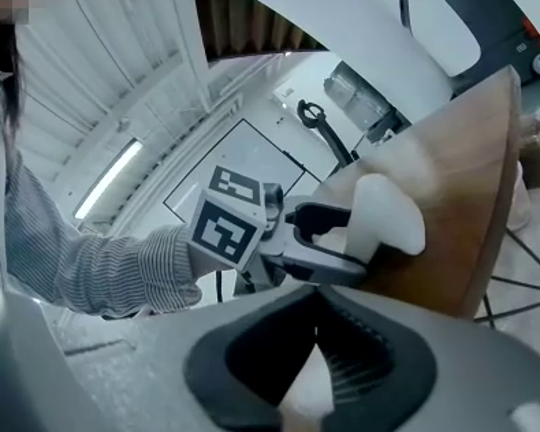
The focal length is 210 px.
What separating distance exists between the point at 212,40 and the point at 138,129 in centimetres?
149.5

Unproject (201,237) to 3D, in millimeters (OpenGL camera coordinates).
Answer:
(-65, -21, -202)

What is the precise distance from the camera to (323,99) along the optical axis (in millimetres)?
3556

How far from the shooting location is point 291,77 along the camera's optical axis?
3.56 meters

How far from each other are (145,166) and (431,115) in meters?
3.87

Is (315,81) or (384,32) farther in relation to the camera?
(315,81)

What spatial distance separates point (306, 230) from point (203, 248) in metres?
0.14

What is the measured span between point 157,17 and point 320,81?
3172mm

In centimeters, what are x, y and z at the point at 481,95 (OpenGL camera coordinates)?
(31.6, 17.7, -17.5)

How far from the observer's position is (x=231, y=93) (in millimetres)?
3212

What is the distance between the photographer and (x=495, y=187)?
4.31 inches

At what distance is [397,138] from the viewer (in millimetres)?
425

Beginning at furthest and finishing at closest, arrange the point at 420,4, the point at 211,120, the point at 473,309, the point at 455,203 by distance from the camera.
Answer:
the point at 211,120 > the point at 420,4 > the point at 455,203 > the point at 473,309

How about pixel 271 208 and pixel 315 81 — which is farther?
pixel 315 81

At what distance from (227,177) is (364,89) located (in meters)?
2.52

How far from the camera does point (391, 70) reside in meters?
0.89

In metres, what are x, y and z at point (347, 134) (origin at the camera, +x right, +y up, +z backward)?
(1.471, 1.563, -3.562)

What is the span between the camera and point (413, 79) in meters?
0.88

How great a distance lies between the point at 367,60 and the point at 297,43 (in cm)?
207.4

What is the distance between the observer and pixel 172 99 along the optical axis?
2.56 m

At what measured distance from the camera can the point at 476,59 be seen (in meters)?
0.51

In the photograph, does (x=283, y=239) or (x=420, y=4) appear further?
(x=420, y=4)

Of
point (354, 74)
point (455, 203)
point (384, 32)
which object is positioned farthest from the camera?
point (354, 74)
